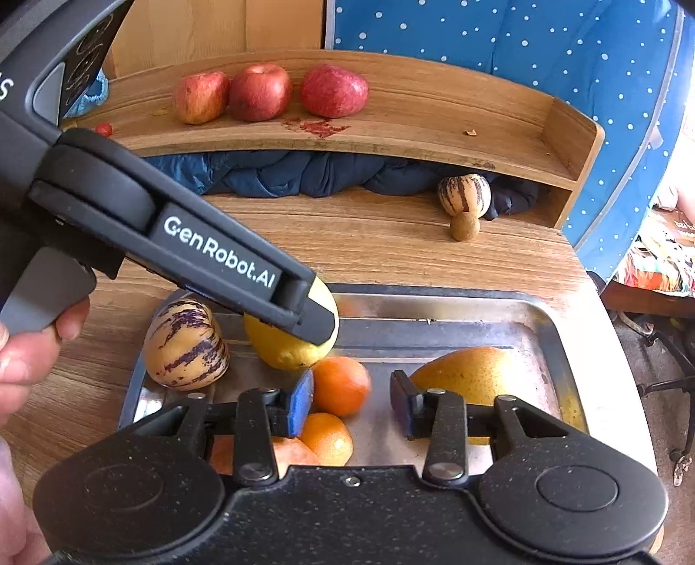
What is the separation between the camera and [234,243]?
2.95 inches

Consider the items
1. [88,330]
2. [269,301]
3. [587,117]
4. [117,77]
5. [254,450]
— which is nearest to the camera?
[254,450]

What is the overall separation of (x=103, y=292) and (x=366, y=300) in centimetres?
22.7

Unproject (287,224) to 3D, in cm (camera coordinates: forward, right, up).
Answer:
(29.0, -5.9, 6.9)

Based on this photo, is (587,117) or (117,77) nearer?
(587,117)

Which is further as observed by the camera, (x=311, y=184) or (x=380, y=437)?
(x=311, y=184)

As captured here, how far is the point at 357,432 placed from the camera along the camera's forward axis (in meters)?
0.177

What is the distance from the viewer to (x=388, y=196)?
33.2 centimetres

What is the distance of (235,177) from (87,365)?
0.228m

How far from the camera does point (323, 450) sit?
0.461 feet

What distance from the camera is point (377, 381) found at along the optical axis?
19.8cm

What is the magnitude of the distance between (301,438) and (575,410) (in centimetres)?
18.2

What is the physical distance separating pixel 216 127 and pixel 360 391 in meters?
0.292

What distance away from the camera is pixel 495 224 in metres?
0.318

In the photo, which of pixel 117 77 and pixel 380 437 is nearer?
pixel 380 437

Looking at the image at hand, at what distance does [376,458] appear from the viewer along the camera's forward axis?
0.550ft

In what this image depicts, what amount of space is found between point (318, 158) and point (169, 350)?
233 millimetres

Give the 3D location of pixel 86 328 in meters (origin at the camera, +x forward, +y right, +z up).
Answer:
(0.199, -0.217, -0.024)

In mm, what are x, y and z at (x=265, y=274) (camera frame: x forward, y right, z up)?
(83, -23, 6)

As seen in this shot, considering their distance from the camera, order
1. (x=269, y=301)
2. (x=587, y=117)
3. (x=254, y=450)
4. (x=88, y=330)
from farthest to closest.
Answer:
(x=587, y=117), (x=88, y=330), (x=269, y=301), (x=254, y=450)

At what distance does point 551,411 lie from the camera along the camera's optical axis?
0.186 metres

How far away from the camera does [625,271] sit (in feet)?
2.648

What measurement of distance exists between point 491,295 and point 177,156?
0.321 metres
